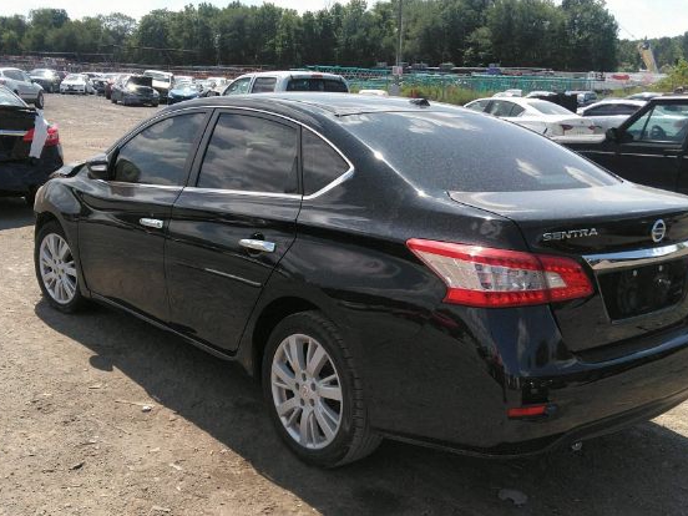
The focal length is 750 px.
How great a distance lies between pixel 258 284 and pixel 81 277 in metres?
2.18

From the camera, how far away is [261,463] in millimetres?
3647

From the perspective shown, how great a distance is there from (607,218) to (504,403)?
87cm

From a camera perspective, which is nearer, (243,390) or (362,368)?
(362,368)

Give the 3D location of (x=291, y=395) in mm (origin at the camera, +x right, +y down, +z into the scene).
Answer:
(-261, 678, 3657)

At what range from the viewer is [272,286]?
3.57 m

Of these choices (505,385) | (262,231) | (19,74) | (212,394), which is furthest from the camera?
(19,74)

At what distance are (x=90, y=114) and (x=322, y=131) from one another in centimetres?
2941

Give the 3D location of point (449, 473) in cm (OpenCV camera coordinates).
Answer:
(51, 104, 361)

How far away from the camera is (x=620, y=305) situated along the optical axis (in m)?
3.07

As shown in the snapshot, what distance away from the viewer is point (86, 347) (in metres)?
5.11

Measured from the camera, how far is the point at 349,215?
3.35 m

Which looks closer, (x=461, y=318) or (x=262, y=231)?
(x=461, y=318)

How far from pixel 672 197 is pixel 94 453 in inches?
120

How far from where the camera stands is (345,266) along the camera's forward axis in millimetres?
3244

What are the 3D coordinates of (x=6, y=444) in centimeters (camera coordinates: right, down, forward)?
(-173, 96, 375)

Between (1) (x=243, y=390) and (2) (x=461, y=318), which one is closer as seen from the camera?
(2) (x=461, y=318)

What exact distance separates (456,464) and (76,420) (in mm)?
2062

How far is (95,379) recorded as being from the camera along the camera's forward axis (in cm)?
458

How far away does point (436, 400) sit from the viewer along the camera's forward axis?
9.73ft

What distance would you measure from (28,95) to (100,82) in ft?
67.7

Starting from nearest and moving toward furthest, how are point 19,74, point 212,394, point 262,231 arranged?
point 262,231 → point 212,394 → point 19,74

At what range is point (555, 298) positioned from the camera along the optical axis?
2.86m
